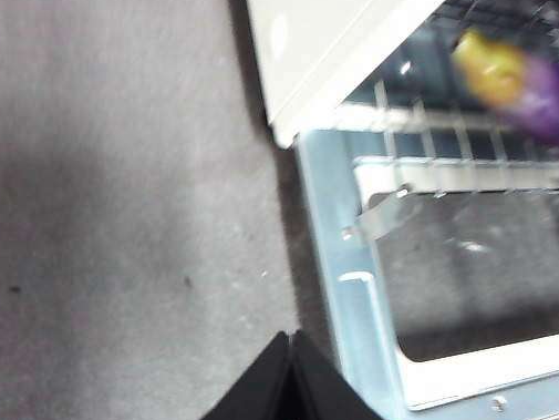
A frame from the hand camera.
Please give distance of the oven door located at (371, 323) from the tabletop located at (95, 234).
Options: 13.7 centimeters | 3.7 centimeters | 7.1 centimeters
13.7 centimeters
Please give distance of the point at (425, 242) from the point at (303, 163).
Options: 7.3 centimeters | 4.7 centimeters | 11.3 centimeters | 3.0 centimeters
11.3 centimeters
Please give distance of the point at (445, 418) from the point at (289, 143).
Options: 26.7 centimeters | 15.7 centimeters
15.7 centimeters
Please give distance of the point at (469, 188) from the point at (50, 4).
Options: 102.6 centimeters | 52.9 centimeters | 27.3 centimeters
27.3 centimeters
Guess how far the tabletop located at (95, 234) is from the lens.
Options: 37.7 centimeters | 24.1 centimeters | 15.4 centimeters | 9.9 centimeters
24.1 centimeters
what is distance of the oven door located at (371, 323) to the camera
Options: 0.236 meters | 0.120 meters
0.236 meters
